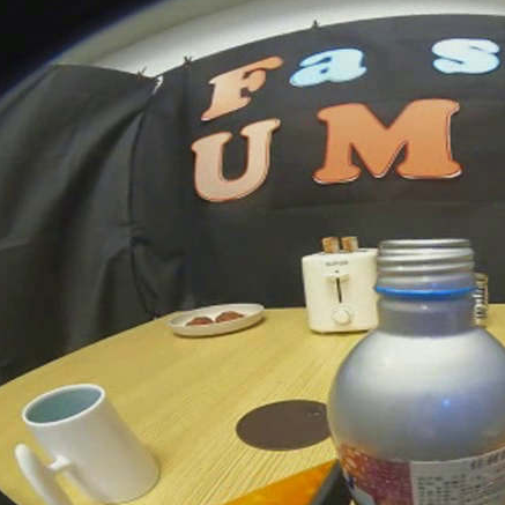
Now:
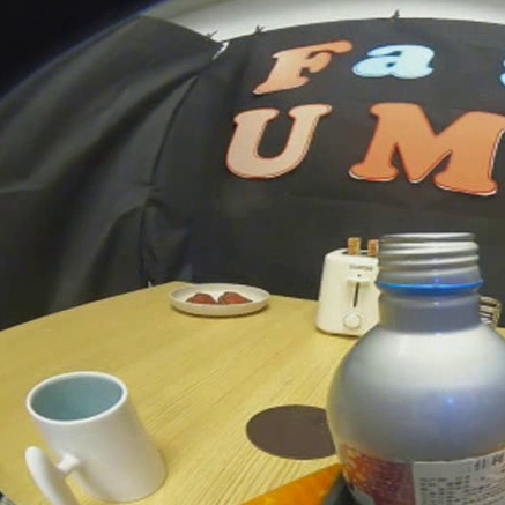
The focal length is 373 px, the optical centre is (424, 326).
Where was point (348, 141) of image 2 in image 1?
[305, 149]
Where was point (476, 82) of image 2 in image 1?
[411, 73]
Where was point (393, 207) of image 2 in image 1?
[364, 204]
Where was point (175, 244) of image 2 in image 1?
[170, 277]
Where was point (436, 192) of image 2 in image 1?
[402, 182]
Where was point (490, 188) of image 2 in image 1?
[454, 170]
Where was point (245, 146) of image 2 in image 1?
[209, 171]
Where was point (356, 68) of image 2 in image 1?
[293, 80]
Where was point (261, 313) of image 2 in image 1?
[258, 326]
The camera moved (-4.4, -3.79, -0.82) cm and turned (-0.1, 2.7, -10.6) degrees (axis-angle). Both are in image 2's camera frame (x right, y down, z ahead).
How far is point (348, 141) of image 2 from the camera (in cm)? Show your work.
In image 1: (305, 149)
Lens distortion: too large to triangulate
Estimated depth ≈ 84.7 cm
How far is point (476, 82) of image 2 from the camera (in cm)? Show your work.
In image 1: (411, 73)
Lens distortion: too large to triangulate
Estimated depth ≈ 77.0 cm
